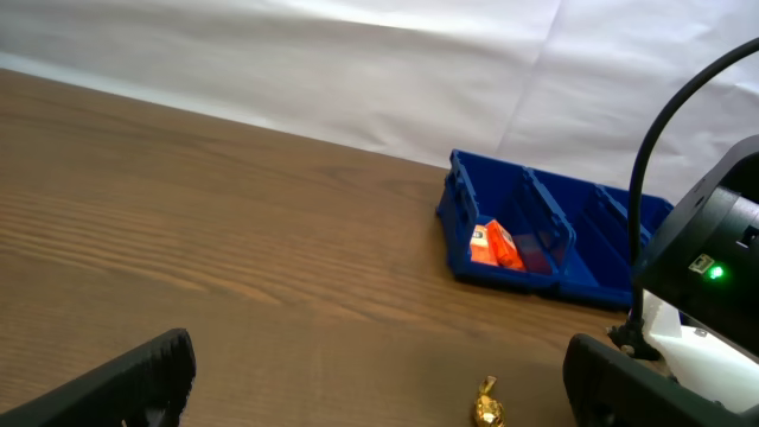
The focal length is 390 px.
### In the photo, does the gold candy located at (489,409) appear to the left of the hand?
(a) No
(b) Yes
(a) No

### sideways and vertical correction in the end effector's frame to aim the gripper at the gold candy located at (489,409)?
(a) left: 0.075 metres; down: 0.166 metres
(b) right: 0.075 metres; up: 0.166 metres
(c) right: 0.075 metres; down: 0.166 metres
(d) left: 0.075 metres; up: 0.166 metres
(c) right: 0.075 metres; down: 0.166 metres

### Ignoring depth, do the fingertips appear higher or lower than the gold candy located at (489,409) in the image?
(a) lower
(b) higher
(b) higher

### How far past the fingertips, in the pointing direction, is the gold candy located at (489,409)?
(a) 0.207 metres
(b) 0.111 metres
(b) 0.111 metres

